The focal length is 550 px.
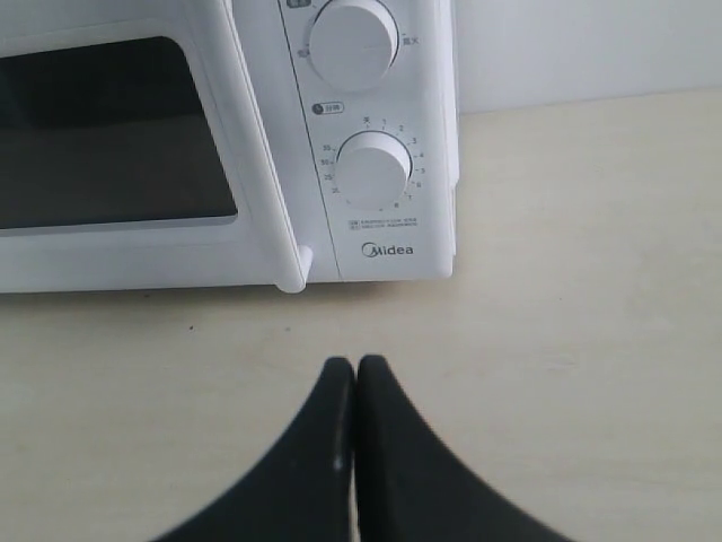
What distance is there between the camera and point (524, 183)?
0.49 m

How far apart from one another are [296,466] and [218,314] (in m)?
0.35

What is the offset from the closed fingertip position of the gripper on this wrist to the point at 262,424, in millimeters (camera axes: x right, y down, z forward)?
(-56, 70, 206)

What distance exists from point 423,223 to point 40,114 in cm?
25.4

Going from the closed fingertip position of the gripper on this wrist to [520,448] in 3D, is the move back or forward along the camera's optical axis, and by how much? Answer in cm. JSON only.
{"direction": "forward", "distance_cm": 16.4}

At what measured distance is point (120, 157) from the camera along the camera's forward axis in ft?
1.21

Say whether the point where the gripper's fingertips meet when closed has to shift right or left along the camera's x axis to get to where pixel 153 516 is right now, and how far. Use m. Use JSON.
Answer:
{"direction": "left", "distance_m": 0.106}

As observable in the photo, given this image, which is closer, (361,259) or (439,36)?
(439,36)

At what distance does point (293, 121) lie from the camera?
32.8cm

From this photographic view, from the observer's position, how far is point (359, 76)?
0.965 ft

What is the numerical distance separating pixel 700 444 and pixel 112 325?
1.270ft

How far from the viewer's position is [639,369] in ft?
1.02

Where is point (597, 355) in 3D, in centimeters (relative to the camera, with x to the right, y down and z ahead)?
(13.8, 6.2, 32.5)

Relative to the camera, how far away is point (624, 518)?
0.25 meters

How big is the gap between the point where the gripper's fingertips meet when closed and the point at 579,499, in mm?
191

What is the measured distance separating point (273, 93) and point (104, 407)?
226mm

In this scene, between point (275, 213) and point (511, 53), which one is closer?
point (275, 213)

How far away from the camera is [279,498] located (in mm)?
67

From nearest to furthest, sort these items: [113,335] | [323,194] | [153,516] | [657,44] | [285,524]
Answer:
1. [285,524]
2. [153,516]
3. [323,194]
4. [113,335]
5. [657,44]

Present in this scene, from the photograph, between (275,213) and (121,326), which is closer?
(275,213)

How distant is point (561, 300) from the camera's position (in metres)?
0.37

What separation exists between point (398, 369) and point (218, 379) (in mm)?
118

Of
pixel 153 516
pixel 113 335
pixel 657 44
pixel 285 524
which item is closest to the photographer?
pixel 285 524

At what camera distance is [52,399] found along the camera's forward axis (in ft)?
1.22

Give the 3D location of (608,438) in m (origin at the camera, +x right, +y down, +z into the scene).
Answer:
(0.125, 0.095, 0.281)

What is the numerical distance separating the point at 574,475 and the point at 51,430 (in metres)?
0.31

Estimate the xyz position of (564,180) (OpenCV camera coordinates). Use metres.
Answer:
(0.179, -0.060, 0.487)
